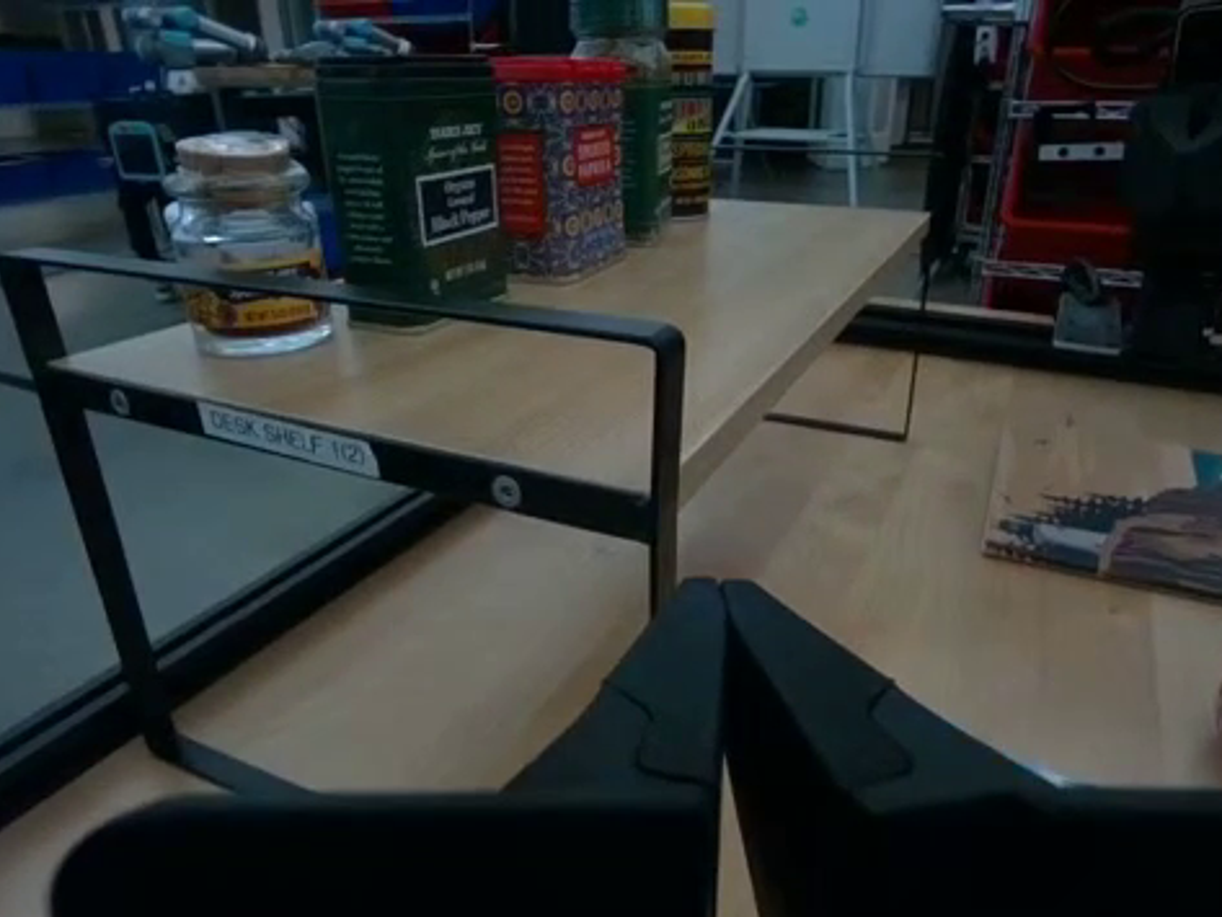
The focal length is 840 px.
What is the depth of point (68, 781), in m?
0.285
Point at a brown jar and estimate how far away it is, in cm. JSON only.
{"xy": [246, 246], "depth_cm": 23.5}
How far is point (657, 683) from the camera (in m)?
0.074
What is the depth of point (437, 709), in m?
0.321
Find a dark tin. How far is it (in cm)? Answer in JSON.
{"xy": [412, 182], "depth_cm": 25.3}
